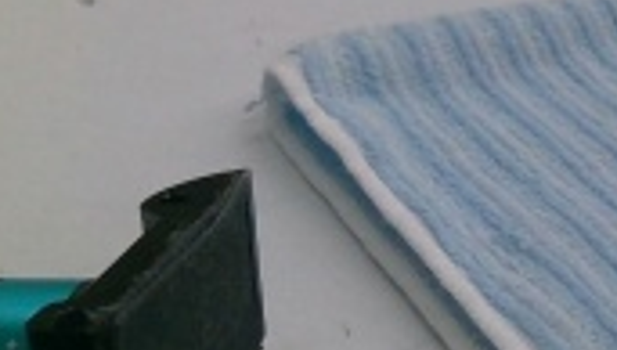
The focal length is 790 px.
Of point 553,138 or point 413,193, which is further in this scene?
point 553,138

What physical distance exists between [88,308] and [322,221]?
0.142m

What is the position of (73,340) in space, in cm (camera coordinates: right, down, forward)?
(-1.9, 1.4, 6.9)

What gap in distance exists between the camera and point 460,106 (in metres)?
0.255

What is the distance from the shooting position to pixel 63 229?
203mm

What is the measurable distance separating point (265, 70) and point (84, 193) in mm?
75

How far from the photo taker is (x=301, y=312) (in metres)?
0.188

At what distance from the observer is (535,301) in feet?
0.633

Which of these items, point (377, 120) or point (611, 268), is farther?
point (377, 120)

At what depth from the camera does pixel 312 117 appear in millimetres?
225

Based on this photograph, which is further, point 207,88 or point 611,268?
point 207,88

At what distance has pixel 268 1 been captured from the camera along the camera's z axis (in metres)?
0.295

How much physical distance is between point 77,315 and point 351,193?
0.493ft

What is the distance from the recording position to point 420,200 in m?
0.217

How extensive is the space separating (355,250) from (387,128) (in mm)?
52

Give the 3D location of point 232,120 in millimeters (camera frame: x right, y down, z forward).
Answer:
(-21, -16, 240)

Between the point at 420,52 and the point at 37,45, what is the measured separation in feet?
0.387

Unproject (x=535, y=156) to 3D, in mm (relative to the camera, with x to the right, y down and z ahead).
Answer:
(72, -6, 240)

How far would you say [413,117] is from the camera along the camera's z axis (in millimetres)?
248

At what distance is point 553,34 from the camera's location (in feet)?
0.920

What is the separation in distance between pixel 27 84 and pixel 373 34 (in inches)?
4.02
